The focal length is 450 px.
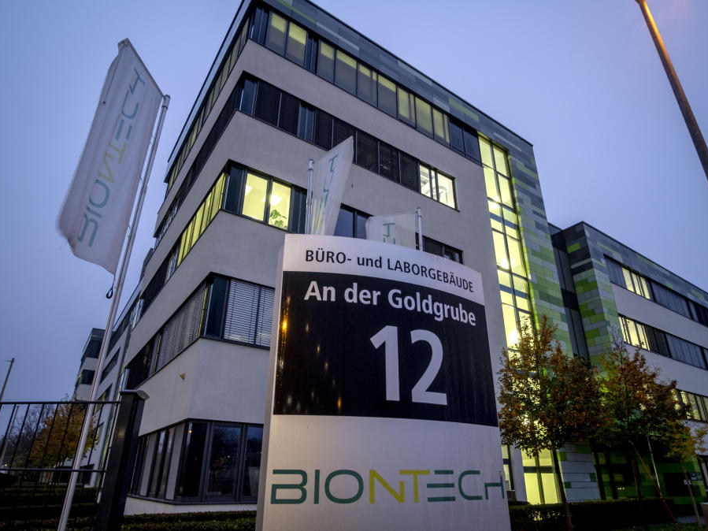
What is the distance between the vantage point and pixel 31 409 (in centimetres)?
1055

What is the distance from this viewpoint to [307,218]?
7338mm

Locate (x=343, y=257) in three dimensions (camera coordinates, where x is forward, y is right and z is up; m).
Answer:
(5.10, -0.12, 0.09)

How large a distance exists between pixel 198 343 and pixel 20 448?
40.2 meters

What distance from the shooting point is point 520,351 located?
18.3 meters

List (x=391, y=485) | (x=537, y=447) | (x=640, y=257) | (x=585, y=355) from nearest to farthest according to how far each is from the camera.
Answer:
(x=391, y=485), (x=537, y=447), (x=585, y=355), (x=640, y=257)

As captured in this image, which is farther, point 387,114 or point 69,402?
point 387,114

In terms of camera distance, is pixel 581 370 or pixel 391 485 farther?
pixel 581 370

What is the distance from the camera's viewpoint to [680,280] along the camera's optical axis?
138 feet

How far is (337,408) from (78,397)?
7180 cm

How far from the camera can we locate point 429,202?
22.5m

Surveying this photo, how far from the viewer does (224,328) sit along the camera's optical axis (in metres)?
14.4

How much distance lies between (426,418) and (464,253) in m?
19.0

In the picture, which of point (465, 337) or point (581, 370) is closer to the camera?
point (465, 337)

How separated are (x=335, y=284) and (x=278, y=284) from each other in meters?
0.64

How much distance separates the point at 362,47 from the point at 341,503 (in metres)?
23.8

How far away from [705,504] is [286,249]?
18.6m

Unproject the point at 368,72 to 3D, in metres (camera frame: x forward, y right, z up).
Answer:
(23.53, 0.78, 10.05)

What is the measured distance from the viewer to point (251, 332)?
14.8m

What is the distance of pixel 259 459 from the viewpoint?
13.7m

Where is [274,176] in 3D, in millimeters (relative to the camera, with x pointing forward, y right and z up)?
(17209, -3019, 3394)

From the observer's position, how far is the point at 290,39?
20552mm

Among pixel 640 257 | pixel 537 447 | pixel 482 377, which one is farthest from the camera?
pixel 640 257
